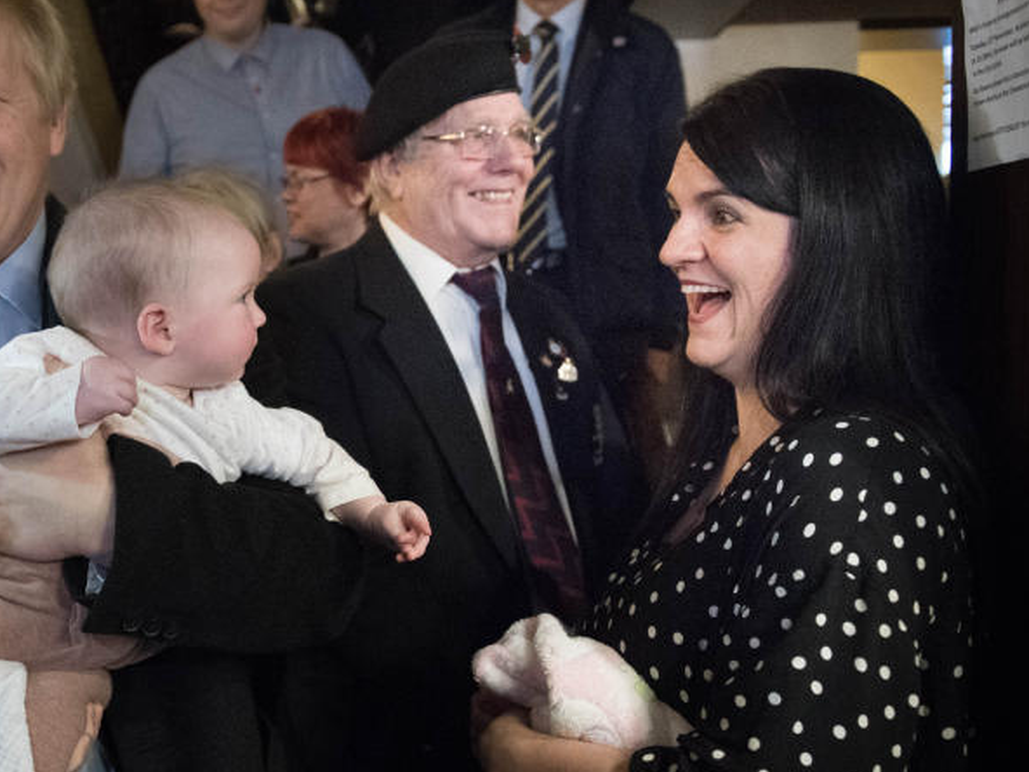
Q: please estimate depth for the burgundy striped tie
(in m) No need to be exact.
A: 1.4 m
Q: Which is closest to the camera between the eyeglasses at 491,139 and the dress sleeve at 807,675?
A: the dress sleeve
